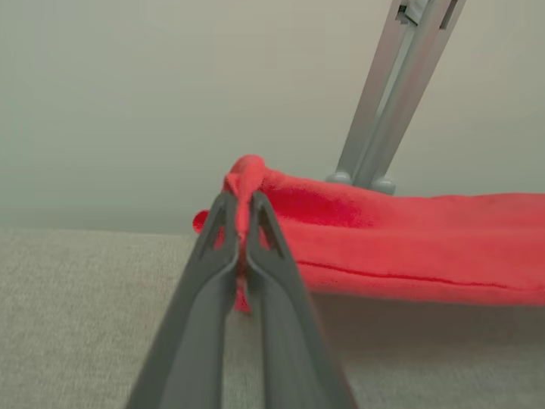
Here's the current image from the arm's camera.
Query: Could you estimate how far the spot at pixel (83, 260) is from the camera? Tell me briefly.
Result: The spot at pixel (83, 260) appears at a camera distance of 0.247 m.
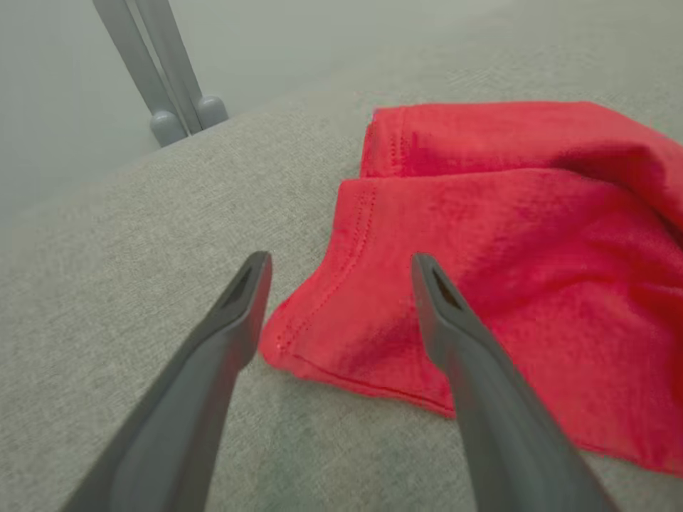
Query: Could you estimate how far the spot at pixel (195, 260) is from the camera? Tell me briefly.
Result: The spot at pixel (195, 260) appears at a camera distance of 0.172 m.
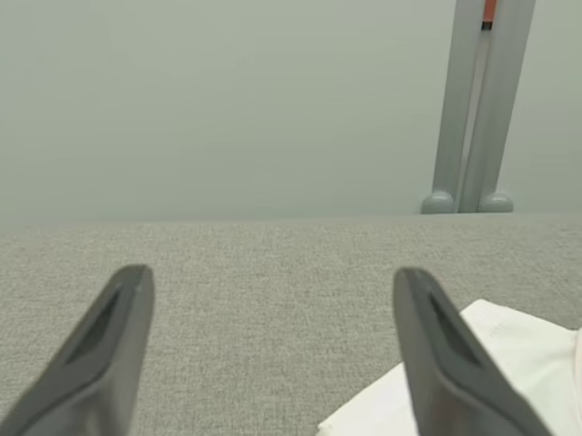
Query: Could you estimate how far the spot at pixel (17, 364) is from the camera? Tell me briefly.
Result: The spot at pixel (17, 364) appears at a camera distance of 0.286 m.
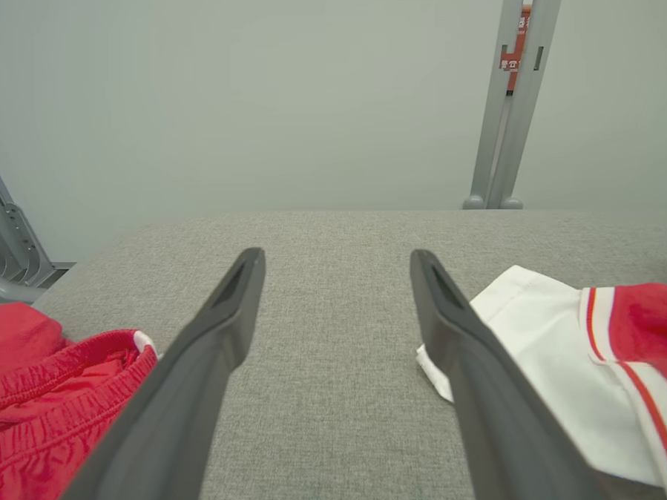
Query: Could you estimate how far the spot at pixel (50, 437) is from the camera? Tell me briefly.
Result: The spot at pixel (50, 437) appears at a camera distance of 0.169 m.
